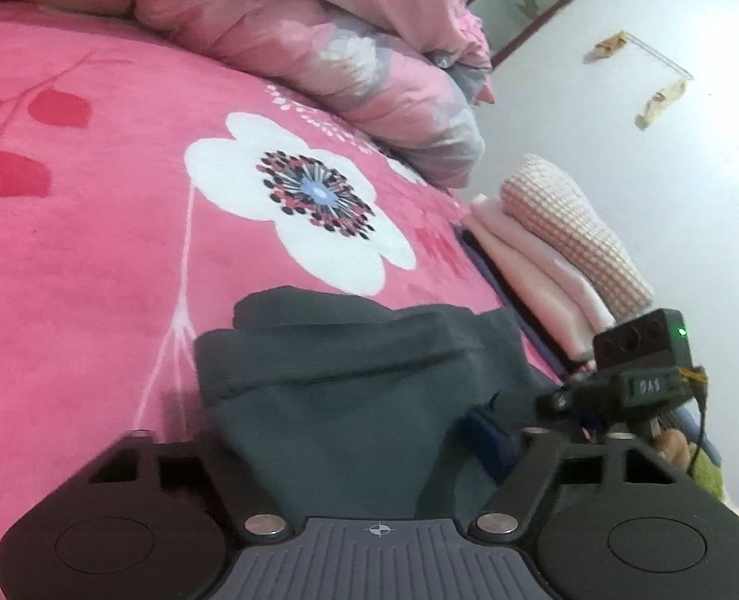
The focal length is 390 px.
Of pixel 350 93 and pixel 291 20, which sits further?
pixel 350 93

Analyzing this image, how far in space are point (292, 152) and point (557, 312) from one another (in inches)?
15.59

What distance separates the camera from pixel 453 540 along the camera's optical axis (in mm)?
56

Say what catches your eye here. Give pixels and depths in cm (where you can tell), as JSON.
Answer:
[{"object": "bright pink fleece bedspread", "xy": [92, 289], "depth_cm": 11.7}, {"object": "dark grey-green cotton garment", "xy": [338, 393]}, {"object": "white wall", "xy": [695, 184], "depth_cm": 105.9}, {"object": "rumpled pale pink quilt", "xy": [338, 53], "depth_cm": 45.9}]

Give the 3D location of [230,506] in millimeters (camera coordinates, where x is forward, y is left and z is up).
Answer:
(63, 27, -39)

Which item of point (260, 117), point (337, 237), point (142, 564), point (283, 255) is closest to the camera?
point (142, 564)

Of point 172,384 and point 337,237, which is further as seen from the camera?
point 337,237

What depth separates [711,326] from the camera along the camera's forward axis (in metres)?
1.00

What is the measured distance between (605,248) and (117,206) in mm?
541

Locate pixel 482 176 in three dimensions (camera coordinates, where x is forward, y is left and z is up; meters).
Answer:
(1.660, -0.510, 0.564)

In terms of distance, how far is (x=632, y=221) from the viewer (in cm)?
122.4

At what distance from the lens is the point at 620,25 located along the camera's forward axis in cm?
123.6

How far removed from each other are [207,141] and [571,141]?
1.60 m

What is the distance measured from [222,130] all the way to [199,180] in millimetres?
92

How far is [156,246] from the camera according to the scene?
0.16m

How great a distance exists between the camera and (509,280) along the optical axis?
562mm

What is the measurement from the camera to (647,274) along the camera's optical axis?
1.18 meters

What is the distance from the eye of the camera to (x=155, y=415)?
0.346 ft
